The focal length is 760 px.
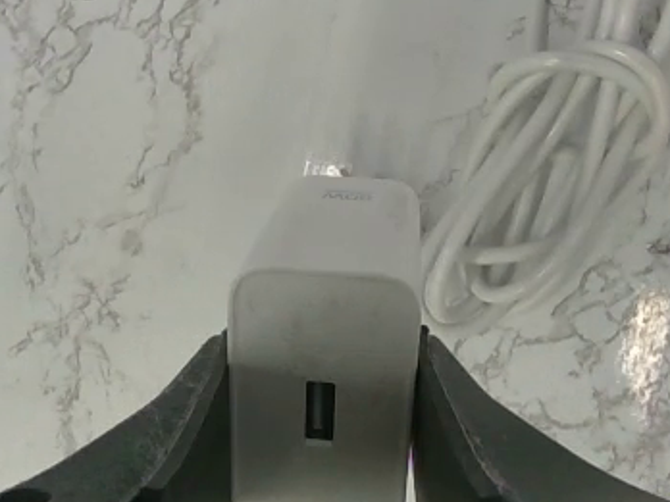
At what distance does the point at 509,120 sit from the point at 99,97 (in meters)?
0.203

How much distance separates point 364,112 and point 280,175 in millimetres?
49

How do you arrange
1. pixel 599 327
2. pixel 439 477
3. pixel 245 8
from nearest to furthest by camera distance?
1. pixel 439 477
2. pixel 599 327
3. pixel 245 8

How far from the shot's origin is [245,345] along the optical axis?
125 mm

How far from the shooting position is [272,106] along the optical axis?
13.77 inches

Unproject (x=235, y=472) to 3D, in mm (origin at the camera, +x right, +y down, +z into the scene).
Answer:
(-17, 39, 133)

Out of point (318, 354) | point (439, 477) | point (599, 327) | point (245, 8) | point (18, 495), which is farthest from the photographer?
point (245, 8)

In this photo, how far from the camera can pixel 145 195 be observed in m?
0.372

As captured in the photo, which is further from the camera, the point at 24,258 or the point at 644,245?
the point at 24,258

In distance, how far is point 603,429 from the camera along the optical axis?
12.35 inches

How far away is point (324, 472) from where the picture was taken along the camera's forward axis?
131 millimetres

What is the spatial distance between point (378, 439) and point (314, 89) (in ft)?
0.787

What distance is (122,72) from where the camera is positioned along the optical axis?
37.2 cm

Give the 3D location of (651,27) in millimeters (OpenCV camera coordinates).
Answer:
(127, -90, 302)

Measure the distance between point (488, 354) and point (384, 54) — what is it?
0.139m

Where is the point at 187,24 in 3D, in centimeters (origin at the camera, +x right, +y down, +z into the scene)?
(-7.1, -10.9, 36.0)

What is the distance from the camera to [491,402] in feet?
0.349

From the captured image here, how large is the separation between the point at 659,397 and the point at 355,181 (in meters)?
0.203

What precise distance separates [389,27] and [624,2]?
0.318 ft

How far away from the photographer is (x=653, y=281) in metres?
0.305

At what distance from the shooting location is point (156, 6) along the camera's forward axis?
0.365 metres

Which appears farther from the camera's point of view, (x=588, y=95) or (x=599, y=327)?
(x=599, y=327)

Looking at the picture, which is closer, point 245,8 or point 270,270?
point 270,270
